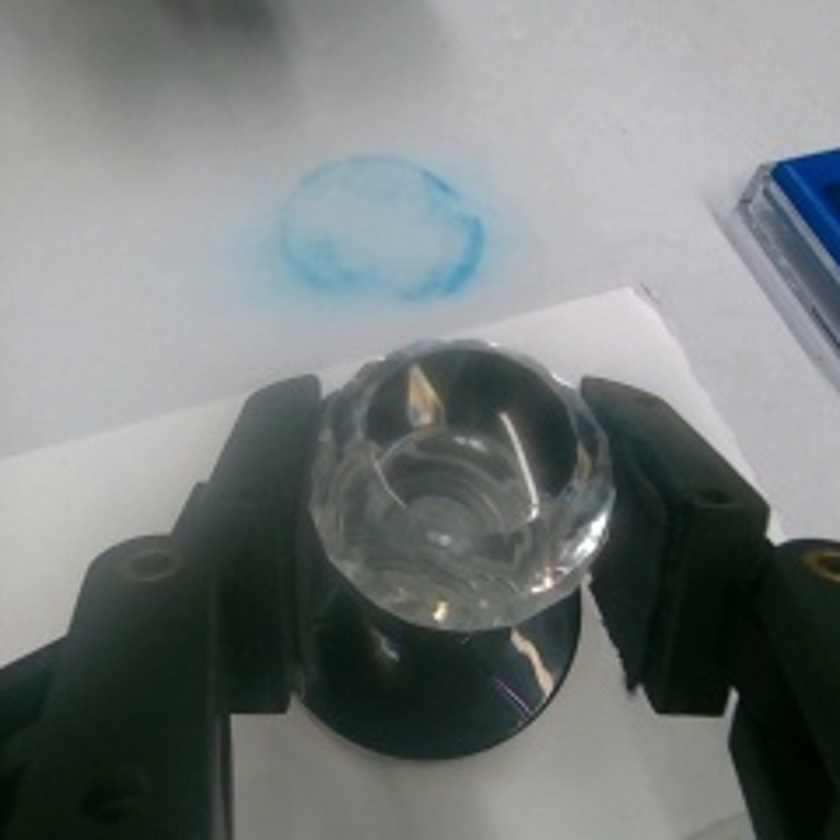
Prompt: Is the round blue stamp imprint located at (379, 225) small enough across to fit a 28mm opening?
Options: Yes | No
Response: No

